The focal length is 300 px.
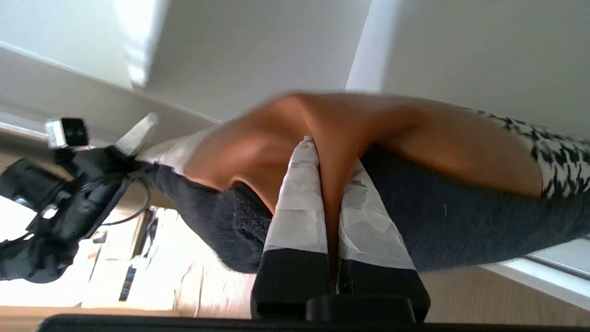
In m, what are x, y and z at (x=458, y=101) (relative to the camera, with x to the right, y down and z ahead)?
(0.256, -0.102, 0.470)

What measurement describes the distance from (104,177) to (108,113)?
16.9 centimetres

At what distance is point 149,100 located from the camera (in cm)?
55.3

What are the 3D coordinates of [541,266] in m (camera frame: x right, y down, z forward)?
(0.251, 0.103, 0.304)

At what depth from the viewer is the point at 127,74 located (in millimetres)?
519

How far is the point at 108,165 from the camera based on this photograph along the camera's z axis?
1.366ft

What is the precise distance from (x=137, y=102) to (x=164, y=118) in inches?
2.07

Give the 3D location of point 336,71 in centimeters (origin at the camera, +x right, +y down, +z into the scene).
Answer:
(9.3, -21.8, 69.2)

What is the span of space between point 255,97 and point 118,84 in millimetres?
247

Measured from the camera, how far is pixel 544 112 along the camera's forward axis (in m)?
0.363

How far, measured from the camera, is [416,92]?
548 millimetres

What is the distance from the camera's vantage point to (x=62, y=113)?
49.4 centimetres

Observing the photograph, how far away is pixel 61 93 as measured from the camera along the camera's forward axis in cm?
49.1

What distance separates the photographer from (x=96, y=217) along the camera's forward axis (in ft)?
1.387

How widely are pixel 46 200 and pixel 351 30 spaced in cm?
65.6

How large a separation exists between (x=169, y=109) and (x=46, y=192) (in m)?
0.239

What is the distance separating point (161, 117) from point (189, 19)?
0.613 ft

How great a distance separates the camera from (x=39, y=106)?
483mm
